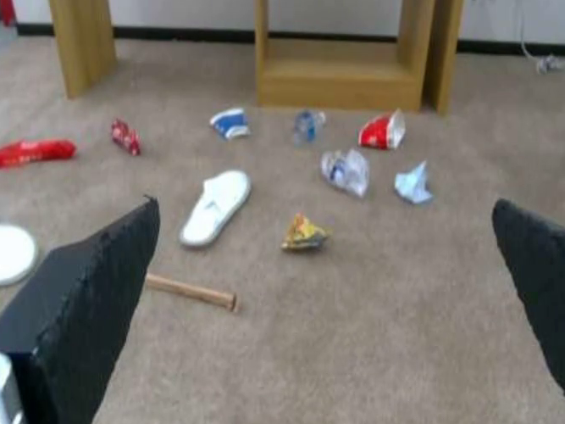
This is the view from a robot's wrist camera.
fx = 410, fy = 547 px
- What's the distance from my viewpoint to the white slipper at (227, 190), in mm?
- It's roughly 1007 millimetres from the lens.
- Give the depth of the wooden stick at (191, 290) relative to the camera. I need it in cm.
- I'd estimate 78.6 centimetres.
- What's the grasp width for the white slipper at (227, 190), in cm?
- roughly 8.8 centimetres
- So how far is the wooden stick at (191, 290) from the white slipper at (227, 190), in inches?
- Estimated: 10.7 inches.
